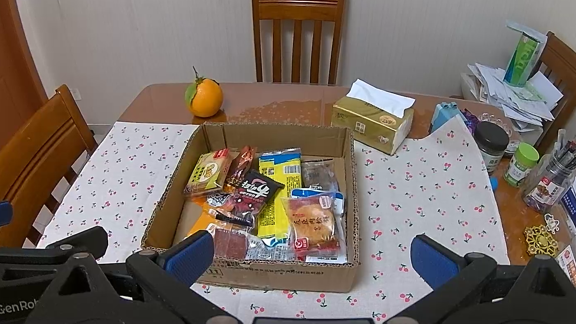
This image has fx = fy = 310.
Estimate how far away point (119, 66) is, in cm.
135.7
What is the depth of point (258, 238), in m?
0.382
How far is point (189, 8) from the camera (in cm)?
115.4
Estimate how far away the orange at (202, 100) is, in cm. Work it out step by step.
Real size ≈ 8.3 cm
Opposite edges: (197, 117), (210, 78)
Apparent size = √((210 - 197)² + (117 - 78)²) = 41 px
Depth = focal length · real size / apparent size = 310 · 8.3 / 41 = 62.8 cm
